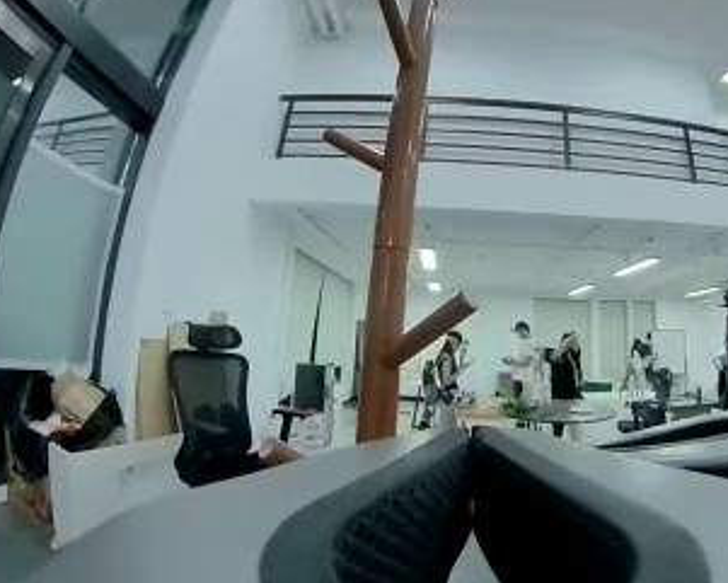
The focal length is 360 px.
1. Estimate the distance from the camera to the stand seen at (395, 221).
around 0.29 metres
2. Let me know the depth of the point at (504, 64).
around 3.79 metres
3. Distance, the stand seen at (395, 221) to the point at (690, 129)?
around 4.98 metres
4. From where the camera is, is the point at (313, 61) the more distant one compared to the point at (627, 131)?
yes
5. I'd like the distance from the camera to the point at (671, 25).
around 2.91 metres
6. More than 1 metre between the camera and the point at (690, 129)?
yes
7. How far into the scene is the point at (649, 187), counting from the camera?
around 2.93 metres
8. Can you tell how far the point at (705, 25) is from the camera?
around 2.67 metres
